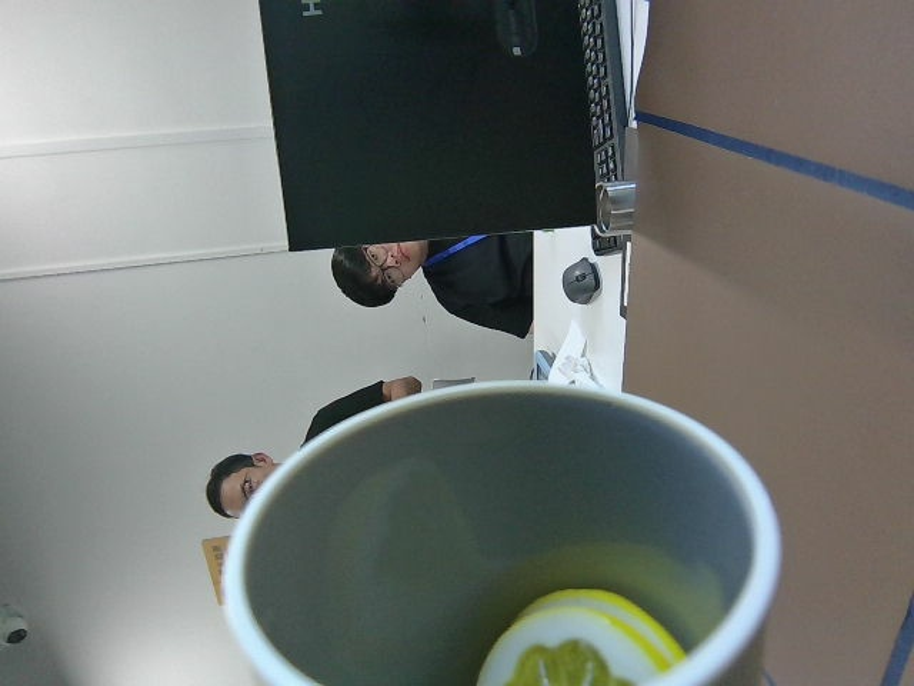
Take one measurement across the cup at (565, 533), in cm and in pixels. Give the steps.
Physical size ≈ 8.6 cm
Opposite edges: (234, 533), (777, 533)
Size in the image = 777 - 234 = 543 px
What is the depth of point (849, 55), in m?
0.372
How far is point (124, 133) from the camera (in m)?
2.351
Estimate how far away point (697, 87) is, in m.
0.530
